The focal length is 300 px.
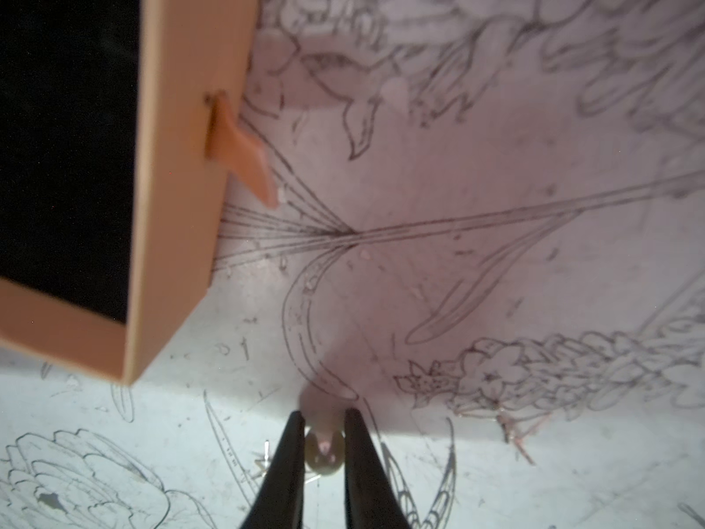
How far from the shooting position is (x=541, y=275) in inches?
2.91

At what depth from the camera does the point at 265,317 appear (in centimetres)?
8.3

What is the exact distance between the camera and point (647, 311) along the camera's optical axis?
0.077 m

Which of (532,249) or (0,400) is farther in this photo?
(0,400)

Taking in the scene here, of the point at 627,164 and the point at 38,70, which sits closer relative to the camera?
the point at 38,70

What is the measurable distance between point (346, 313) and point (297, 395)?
34 mm

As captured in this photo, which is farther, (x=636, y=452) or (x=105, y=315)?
(x=636, y=452)

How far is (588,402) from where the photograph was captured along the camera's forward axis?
89 millimetres

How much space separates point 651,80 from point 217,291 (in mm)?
100

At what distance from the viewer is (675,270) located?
0.236 ft

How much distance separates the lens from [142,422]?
0.106m

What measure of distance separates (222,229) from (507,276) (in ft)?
0.229

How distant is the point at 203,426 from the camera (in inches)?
4.11

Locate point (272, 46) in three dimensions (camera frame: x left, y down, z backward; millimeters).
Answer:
(16, -39, -56)

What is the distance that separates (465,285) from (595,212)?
2.9 cm

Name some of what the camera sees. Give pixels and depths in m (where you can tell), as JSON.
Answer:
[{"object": "open drawer", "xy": [178, 183]}, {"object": "desk", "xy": [503, 229], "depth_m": 0.070}, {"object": "pearl earring", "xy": [323, 451], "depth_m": 0.101}]

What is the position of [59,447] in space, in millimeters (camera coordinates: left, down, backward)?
(126, 73, -117)

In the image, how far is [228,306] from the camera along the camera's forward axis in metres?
0.082
